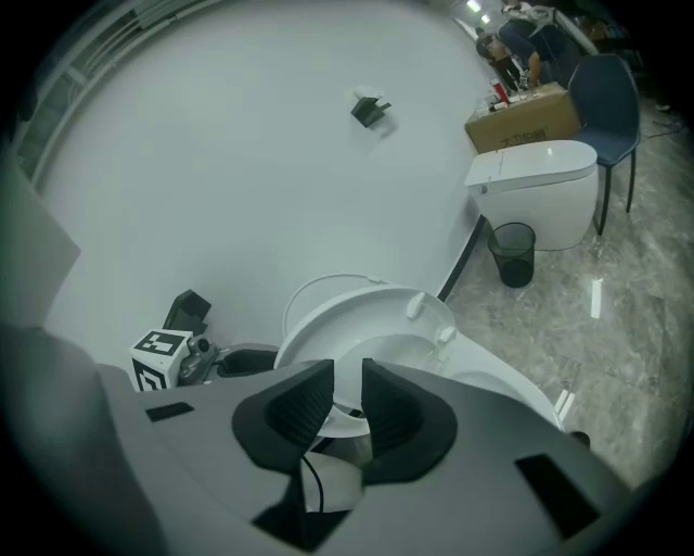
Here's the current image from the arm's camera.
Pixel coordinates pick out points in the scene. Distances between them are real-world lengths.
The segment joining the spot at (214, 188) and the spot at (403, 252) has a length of 0.811 metres.
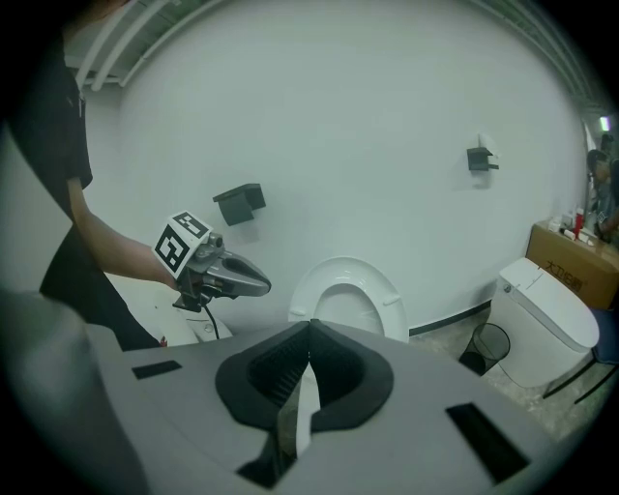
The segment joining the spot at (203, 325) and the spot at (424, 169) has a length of 1.166 metres.
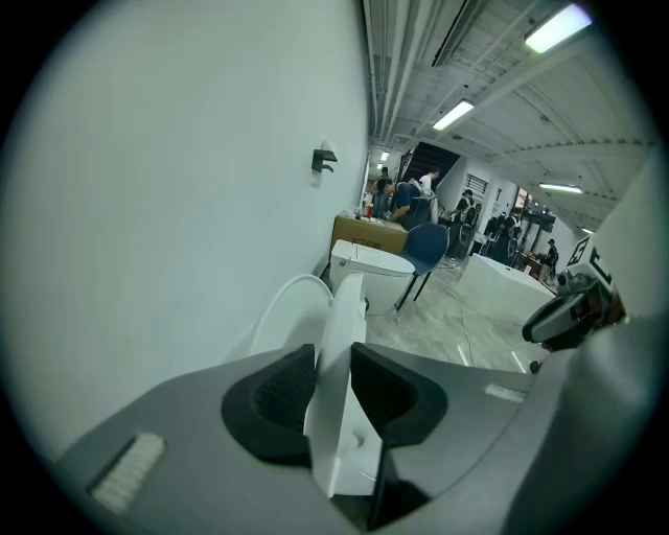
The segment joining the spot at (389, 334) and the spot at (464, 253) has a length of 3.537 metres.
